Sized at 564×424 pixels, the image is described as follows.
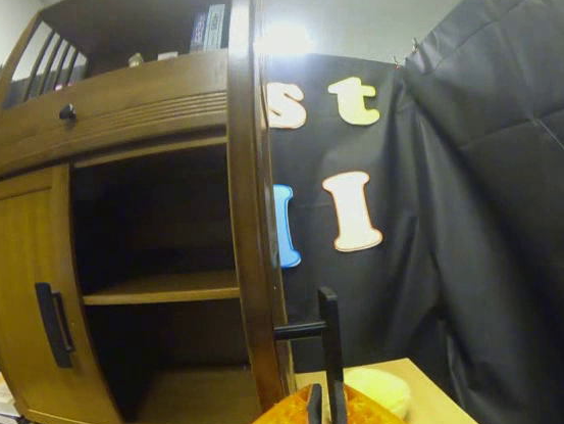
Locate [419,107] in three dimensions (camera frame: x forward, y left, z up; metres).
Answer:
(1.128, -0.509, 0.469)

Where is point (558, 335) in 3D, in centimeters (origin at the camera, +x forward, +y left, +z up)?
(47.9, -60.0, -29.1)

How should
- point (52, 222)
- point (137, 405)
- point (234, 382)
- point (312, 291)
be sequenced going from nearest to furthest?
point (52, 222)
point (137, 405)
point (234, 382)
point (312, 291)

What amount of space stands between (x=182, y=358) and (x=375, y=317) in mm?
693

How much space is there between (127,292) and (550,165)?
795 mm

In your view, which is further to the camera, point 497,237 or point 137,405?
point 497,237

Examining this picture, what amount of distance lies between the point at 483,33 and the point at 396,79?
0.655m

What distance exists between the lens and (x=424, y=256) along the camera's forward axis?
1046mm

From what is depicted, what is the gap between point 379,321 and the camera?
1.077 m

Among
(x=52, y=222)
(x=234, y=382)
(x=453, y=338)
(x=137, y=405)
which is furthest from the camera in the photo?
(x=453, y=338)

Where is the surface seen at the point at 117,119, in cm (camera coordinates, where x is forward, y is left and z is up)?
(40.8, 23.4, 15.3)

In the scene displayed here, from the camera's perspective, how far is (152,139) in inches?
16.00

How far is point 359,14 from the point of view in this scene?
55.56 inches

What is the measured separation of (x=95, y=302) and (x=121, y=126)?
277 mm

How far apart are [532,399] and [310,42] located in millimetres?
1756

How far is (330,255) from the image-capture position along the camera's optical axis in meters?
1.113

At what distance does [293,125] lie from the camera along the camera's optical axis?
1.216 m

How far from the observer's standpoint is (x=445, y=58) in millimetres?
896

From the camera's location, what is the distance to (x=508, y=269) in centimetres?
67.4

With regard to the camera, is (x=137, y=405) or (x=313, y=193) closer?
(x=137, y=405)

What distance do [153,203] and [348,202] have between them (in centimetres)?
68.2

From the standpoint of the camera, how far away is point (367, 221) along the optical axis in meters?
1.131

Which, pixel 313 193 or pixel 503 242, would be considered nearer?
pixel 503 242
